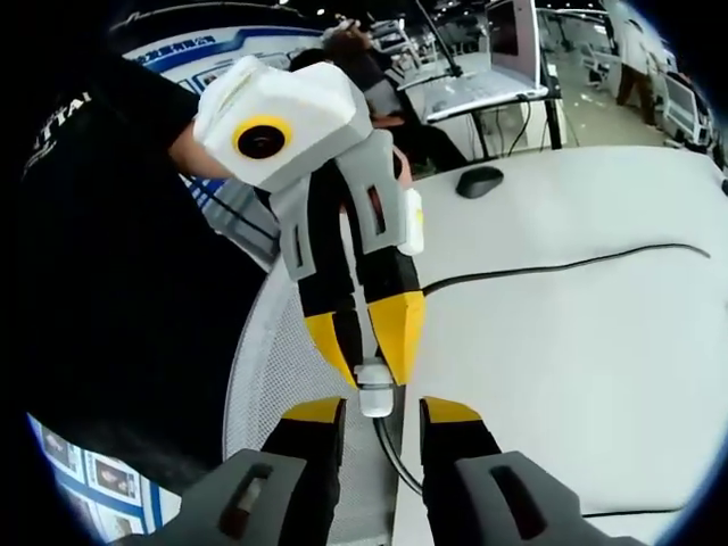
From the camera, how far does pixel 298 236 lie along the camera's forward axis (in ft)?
0.44

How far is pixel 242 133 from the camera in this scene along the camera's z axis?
0.255 ft

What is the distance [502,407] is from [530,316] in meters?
0.11

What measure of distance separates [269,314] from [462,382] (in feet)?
0.76

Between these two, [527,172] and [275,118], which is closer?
[275,118]

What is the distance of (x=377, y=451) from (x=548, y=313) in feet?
0.86

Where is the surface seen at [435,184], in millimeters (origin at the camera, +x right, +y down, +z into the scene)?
(130, -204, 466)

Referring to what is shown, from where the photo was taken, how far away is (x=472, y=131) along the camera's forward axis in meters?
1.34

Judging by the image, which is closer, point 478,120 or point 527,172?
point 527,172

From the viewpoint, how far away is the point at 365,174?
0.11m

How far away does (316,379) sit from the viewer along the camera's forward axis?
0.838ft

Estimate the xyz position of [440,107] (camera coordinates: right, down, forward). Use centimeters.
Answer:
(13.5, -35.0, 37.7)

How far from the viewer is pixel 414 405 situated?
0.823 ft

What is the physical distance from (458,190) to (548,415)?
0.38 meters

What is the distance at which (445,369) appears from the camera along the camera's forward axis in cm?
26.0

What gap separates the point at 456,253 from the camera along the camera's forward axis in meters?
0.34

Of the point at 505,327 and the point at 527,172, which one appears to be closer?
the point at 505,327

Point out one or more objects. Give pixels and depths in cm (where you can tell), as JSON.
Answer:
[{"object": "dark mouse", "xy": [478, 180], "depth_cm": 37.2}, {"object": "gland", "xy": [373, 389], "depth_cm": 11.4}, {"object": "cable", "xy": [390, 453]}]
